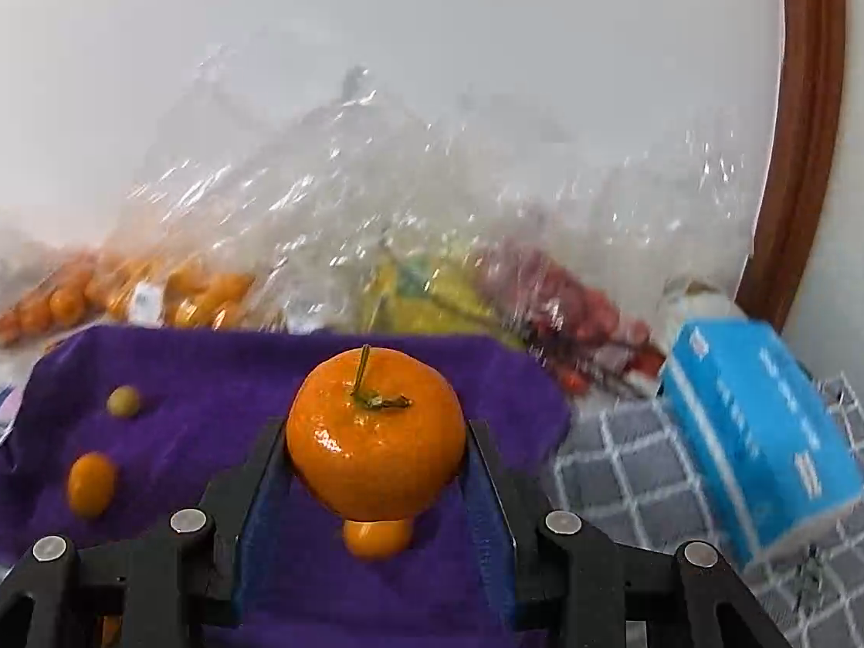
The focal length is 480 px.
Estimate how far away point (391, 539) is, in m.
0.213
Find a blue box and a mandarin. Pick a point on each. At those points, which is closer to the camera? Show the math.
Blue box: pixel (761, 442), depth ~ 18.4 cm
Mandarin: pixel (373, 432), depth ~ 10.0 cm
Compare the depths: 10.0 < 18.4
Closer to the camera: mandarin
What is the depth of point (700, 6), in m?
0.301
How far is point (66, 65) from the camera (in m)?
0.373
